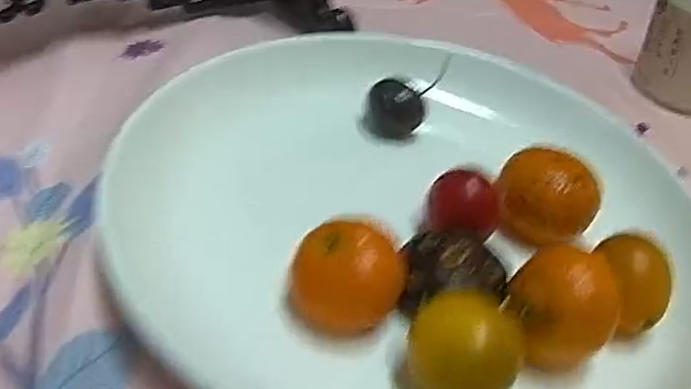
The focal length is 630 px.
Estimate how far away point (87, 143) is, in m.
0.290
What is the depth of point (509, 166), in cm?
25.0
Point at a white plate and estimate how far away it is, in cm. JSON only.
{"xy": [248, 149], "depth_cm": 27.9}
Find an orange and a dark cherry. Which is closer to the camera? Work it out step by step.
Orange: at (345, 286), depth ~ 19.4 cm
Dark cherry: at (396, 107), depth ~ 29.2 cm
Depths: 19.4 < 29.2
Answer: orange
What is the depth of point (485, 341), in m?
0.175
